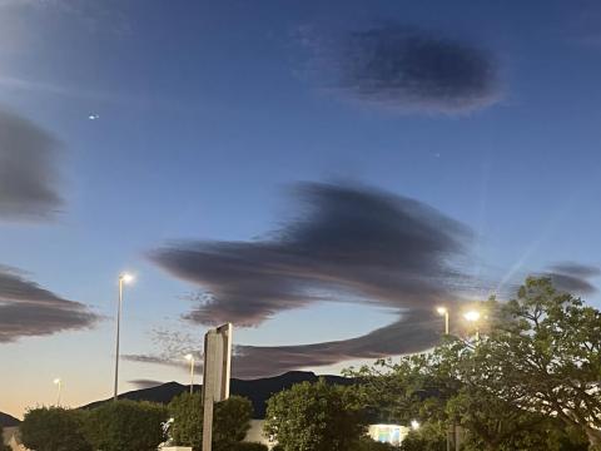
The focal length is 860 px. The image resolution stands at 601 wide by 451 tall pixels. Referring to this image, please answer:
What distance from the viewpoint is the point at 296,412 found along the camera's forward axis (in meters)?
33.9

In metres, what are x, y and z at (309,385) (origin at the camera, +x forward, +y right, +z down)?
(34.55, 0.38, 6.42)

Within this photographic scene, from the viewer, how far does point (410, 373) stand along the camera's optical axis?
92.1 ft

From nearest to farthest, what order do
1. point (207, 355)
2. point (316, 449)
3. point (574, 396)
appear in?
1. point (207, 355)
2. point (574, 396)
3. point (316, 449)

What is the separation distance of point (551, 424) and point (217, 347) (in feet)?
81.0

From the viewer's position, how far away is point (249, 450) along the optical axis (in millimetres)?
40702

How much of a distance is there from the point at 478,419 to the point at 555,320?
4.08m

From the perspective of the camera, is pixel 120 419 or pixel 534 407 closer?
pixel 534 407

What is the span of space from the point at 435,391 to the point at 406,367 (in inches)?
48.3

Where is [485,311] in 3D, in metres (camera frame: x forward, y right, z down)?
(27.33, 5.84, 2.71)

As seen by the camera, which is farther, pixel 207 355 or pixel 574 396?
pixel 574 396

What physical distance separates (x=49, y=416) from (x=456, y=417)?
96.7 ft

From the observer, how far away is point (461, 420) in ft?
86.1

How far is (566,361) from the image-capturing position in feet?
83.3

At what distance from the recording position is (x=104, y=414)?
42801 millimetres

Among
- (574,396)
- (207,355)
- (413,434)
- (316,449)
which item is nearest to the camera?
(207,355)

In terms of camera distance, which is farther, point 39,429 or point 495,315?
point 39,429

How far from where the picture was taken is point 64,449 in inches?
1880

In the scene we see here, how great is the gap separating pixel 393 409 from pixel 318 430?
6.39 meters

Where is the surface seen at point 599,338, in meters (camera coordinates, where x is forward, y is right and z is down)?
(25.82, 8.89, 3.38)

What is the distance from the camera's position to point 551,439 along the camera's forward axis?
94.1 feet

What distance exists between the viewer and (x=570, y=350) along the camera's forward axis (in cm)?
2530

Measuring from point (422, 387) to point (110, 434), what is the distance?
799 inches
